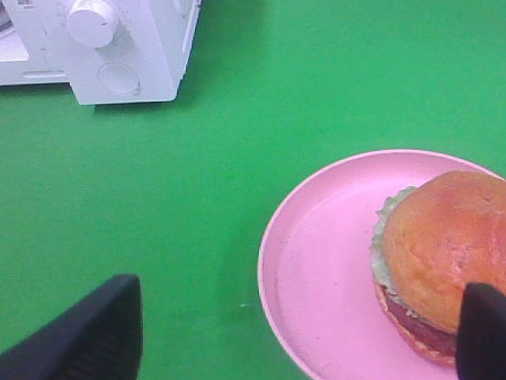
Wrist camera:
- the burger at pixel (464, 228) distance to camera: 31 centimeters
- Euclidean distance to the pink plate at pixel (326, 318) from fingertips: 27 centimeters
- lateral gap to the burger at pixel (464, 228): right by 9 centimeters
